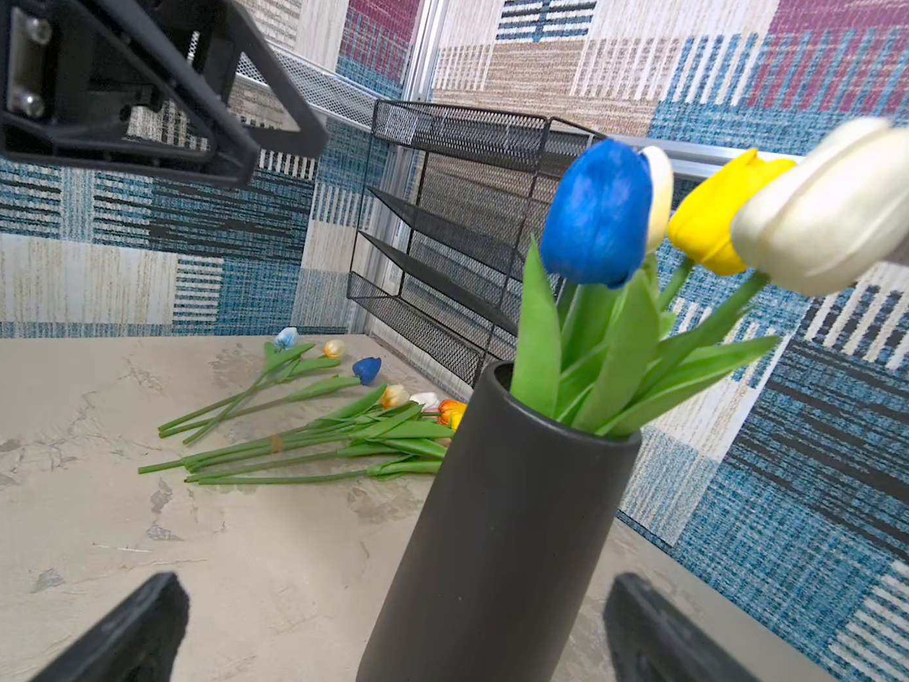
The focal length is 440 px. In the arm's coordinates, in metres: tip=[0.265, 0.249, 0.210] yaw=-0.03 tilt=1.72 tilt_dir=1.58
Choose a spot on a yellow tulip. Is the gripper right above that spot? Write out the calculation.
Yellow tulip: pixel (699, 232)
Going straight down, the gripper lands: below the image
Error right in the image ≈ 0.102 m
Error up in the image ≈ 0.104 m
Image right, in the arm's axes = (cos(yaw), sin(yaw)) = (cos(-0.03), sin(-0.03)) = (1.000, -0.030)
Image up, in the arm's axes = (-sin(yaw), cos(yaw)) = (0.030, 1.000)
Move = error right × image right + error up × image up = 0.102 × (1.000, -0.030) + 0.104 × (0.030, 1.000) = (0.105, 0.101) m
New position = tip + move = (0.265, 0.249) + (0.105, 0.101) = (0.370, 0.350) m
Length of the move = √(0.105² + 0.101²) = 0.146 m
Lined up (within 0.02 m)? 0.146 ≥ 0.02, so no
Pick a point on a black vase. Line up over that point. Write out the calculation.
Black vase: pixel (500, 560)
Going straight down, the gripper lands: below the image
Error right in the image ≈ 0.059 m
Error up in the image ≈ 0.075 m
Image right, in the arm's axes = (cos(yaw), sin(yaw)) = (cos(-0.03), sin(-0.03)) = (1.000, -0.030)
Image up, in the arm's axes = (-sin(yaw), cos(yaw)) = (0.030, 1.000)
Move = error right × image right + error up × image up = 0.059 × (1.000, -0.030) + 0.075 × (0.030, 1.000) = (0.061, 0.073) m
New position = tip + move = (0.265, 0.249) + (0.061, 0.073) = (0.326, 0.322) m
Length of the move = √(0.061² + 0.073²) = 0.095 m
Lined up to begin with (within 0.02 m)? 0.095 ≥ 0.02, so no
